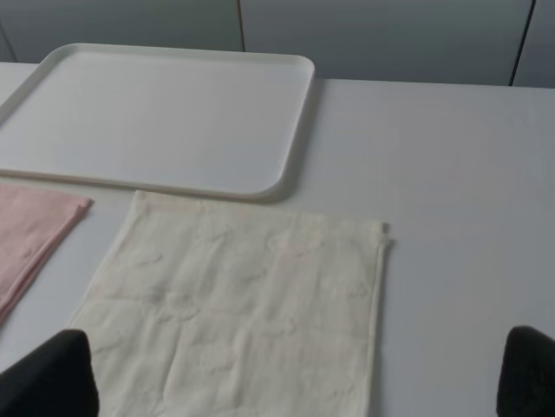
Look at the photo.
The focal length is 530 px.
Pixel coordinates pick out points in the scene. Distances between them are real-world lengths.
Point 173,215 and point 256,37 are thirty-seven centimetres apart.
The depth of point 83,217 is fifty-four centimetres.
Measured in 3D, the distance from point 406,398 to point 83,217 is thirty-five centimetres.
The distance from the camera to point 407,175 is fifty-five centimetres.
Between point 269,254 and point 311,258, the distance is four centimetres.
The distance from the camera to point 256,37 exceeds that to point 406,398 by forty centimetres.
